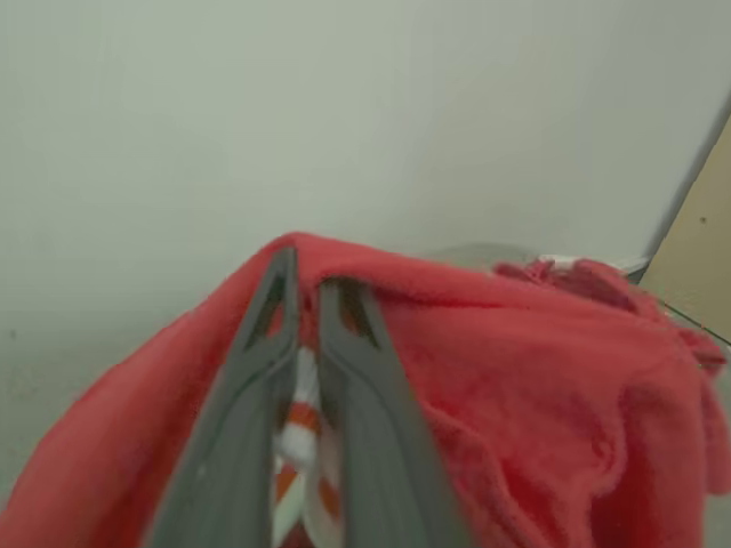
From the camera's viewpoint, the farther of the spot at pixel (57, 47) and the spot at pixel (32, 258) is the spot at pixel (32, 258).
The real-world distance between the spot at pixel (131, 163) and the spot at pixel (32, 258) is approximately 0.099 m.
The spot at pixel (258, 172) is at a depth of 0.462 m.
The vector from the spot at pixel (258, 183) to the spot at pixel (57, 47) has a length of 0.192 m.
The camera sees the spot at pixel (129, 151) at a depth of 0.377 m.
